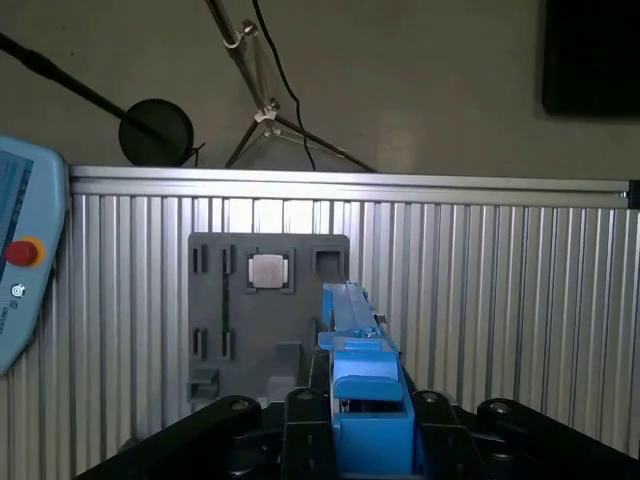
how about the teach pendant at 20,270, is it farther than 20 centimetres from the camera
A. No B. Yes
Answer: B. Yes
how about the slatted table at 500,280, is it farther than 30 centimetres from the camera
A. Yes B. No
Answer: A. Yes
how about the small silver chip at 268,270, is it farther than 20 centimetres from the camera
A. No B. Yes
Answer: B. Yes
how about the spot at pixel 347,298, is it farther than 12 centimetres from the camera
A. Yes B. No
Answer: A. Yes
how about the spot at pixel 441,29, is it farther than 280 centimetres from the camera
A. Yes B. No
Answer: B. No
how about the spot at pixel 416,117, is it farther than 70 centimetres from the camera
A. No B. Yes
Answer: B. Yes
